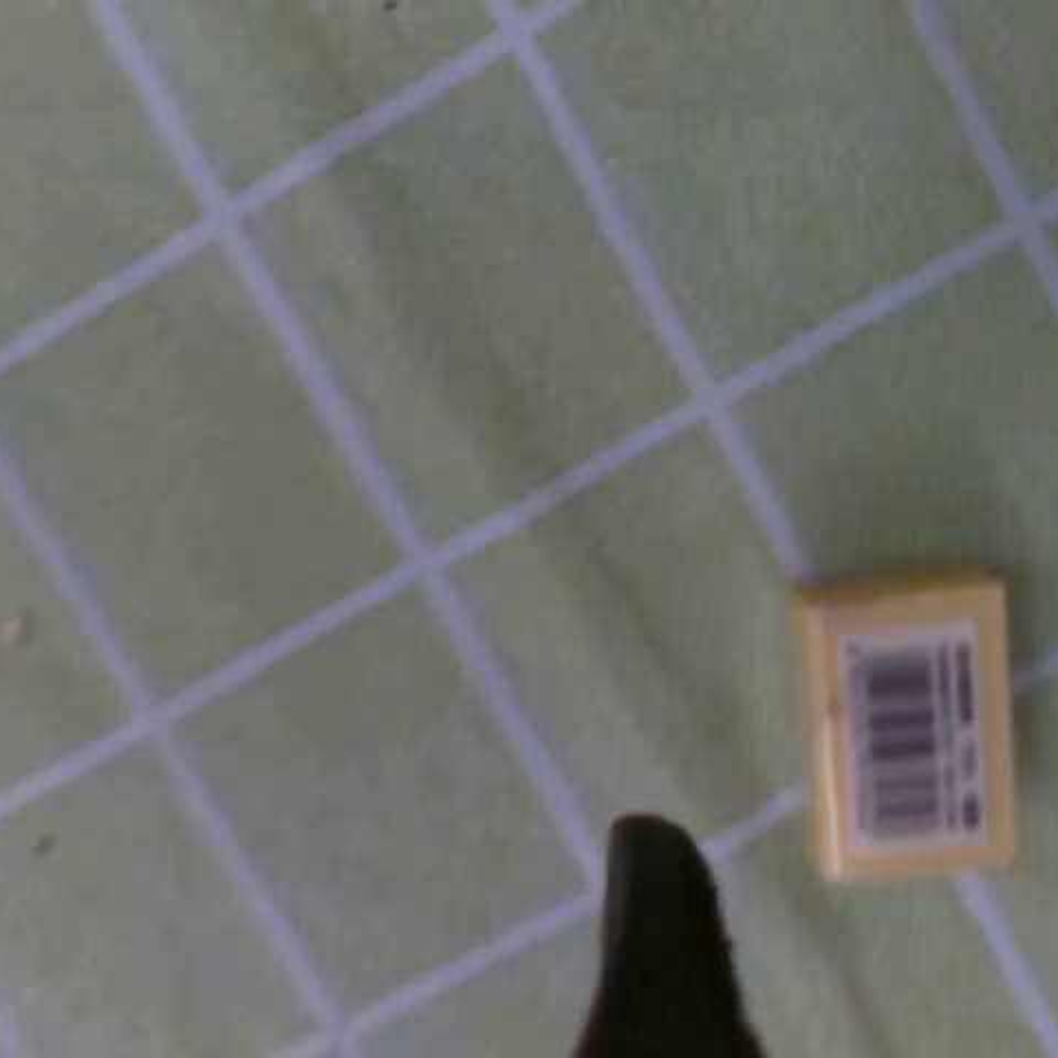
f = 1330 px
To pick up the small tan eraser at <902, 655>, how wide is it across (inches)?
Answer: 1.0 inches
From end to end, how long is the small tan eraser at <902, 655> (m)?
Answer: 0.041 metres
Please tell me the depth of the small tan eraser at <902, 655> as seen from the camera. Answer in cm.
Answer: 18.2 centimetres
